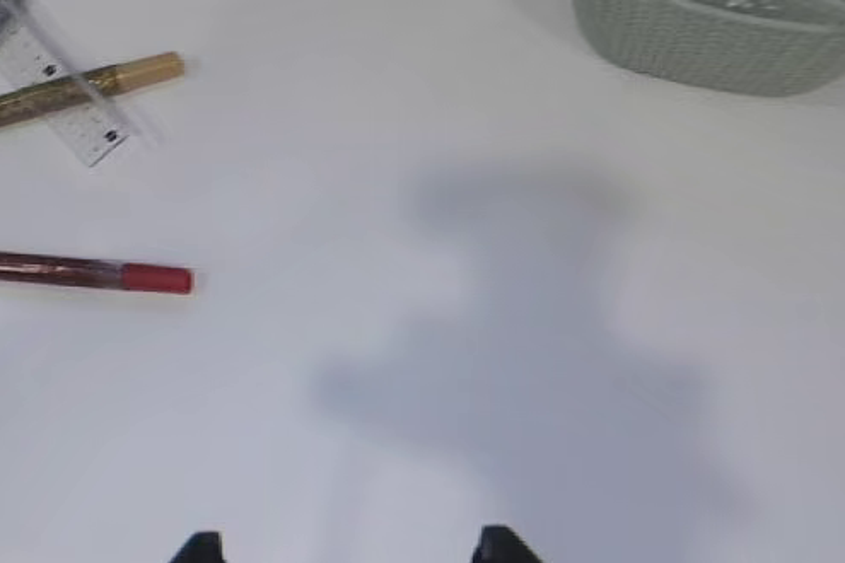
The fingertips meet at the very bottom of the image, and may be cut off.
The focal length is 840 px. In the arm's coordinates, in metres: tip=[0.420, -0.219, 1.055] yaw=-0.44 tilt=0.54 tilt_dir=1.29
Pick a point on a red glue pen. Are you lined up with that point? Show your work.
Red glue pen: pixel (62, 272)
Where the gripper would land: (387, 494)
Error right in the picture ≈ -0.159 m
Error up in the picture ≈ 0.110 m
Picture right, in the arm's axes = (cos(yaw), sin(yaw)) = (cos(-0.44), sin(-0.44)) = (0.905, -0.426)
Picture up, in the arm's axes = (-sin(yaw), cos(yaw)) = (0.426, 0.905)
Move = error right × picture right + error up × picture up = -0.159 × (0.905, -0.426) + 0.110 × (0.426, 0.905) = (-0.097, 0.167) m
New position = tip + move = (0.420, -0.219) + (-0.097, 0.167) = (0.323, -0.052) m
Length of the move = √((-0.097)² + 0.167²) = 0.193 m
Lined up (within 0.02 m)? 0.193 ≥ 0.02, so no
